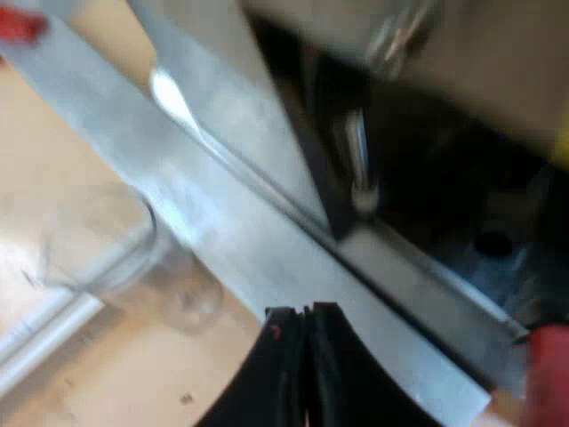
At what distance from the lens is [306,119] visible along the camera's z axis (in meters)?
0.205

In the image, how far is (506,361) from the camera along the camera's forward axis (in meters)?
0.236

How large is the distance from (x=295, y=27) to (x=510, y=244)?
0.507ft

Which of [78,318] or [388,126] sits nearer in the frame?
[388,126]

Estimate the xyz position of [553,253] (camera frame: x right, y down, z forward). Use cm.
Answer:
(12.0, 1.2, 25.0)

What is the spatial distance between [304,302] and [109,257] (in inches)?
3.72

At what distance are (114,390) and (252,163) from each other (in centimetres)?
15.6

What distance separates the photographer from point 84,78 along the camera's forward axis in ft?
1.192

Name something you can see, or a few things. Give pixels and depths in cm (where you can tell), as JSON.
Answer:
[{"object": "measuring glass", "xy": [133, 258]}, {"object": "espresso machine", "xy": [267, 240], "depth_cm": 28.6}, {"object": "wooden table", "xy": [107, 382], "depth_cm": 32.2}]

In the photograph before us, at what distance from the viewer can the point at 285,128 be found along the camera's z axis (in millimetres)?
218

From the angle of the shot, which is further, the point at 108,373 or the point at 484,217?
the point at 108,373

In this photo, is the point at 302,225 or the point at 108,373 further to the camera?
the point at 108,373

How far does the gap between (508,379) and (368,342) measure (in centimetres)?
6.2

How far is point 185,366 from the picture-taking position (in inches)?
12.49

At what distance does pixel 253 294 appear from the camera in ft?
0.897

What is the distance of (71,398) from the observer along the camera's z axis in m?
0.322

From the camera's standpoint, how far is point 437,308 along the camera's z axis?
9.91 inches

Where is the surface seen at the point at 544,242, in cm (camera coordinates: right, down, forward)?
(11.7, 0.7, 25.2)
